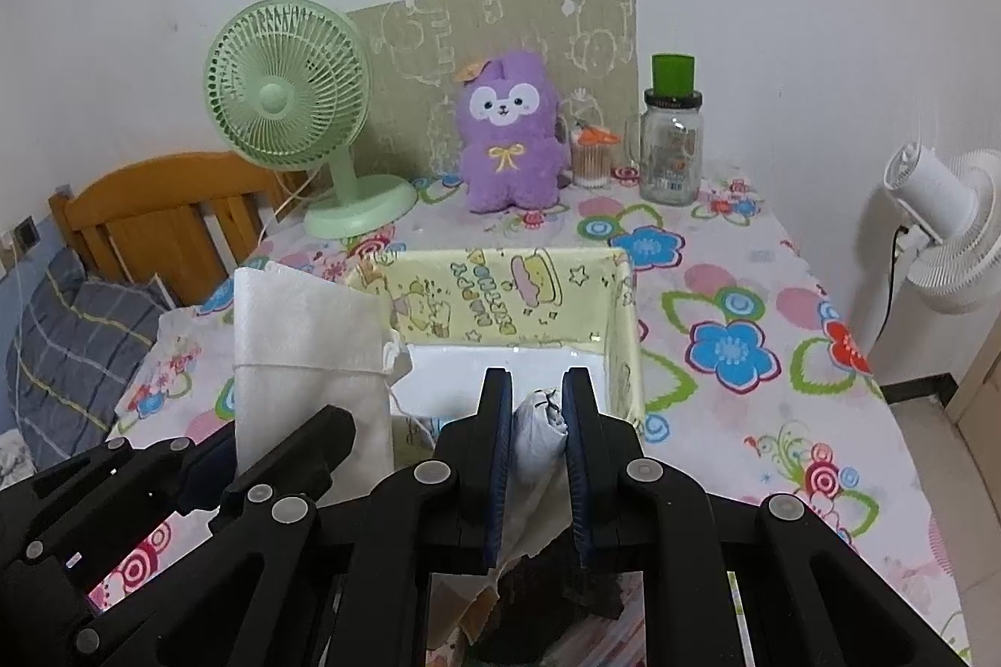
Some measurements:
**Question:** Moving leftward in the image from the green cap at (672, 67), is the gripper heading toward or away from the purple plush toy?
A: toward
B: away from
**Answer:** A

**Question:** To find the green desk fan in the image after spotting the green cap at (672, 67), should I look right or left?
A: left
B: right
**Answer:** A

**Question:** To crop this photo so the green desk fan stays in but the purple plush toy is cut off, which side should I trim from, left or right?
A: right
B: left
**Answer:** A

